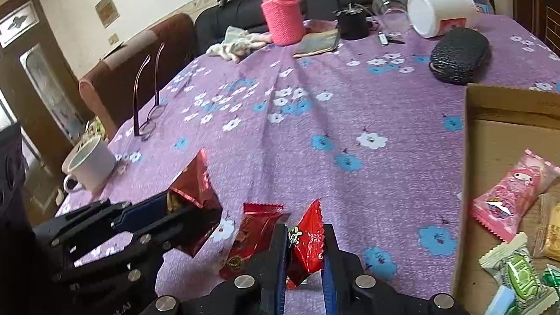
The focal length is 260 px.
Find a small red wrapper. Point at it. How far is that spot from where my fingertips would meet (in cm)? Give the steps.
Where the fingertips would meet: pixel (301, 235), depth ~ 12.9 cm
Small red wrapper: pixel (307, 237), depth ~ 10.8 cm
Forward = object depth - fingertip depth = 10.8 - 12.9 = -2.1 cm
Right of the fingertips ~ 0.2 cm
Down from the fingertips ~ -0.5 cm
Distance = sqrt(forward**2 + right**2 + down**2) = sqrt((-2.1)**2 + 0.2**2 + (-0.5)**2) = 2.2 cm
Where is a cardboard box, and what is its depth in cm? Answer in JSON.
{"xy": [507, 121], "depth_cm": 18.9}
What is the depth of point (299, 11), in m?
0.493
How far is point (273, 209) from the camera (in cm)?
20.5
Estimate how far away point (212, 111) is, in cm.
38.4
